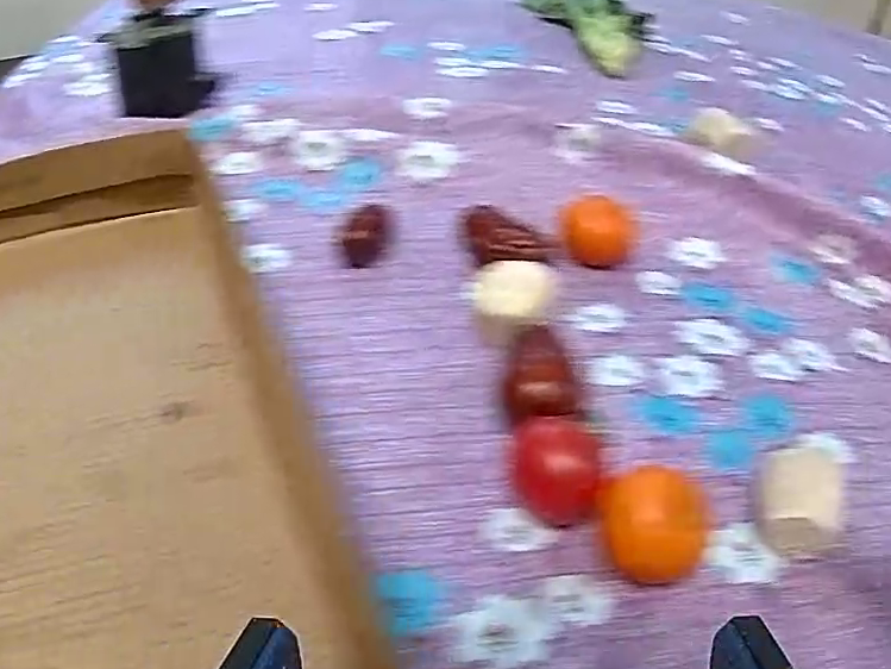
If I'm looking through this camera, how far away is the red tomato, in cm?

21

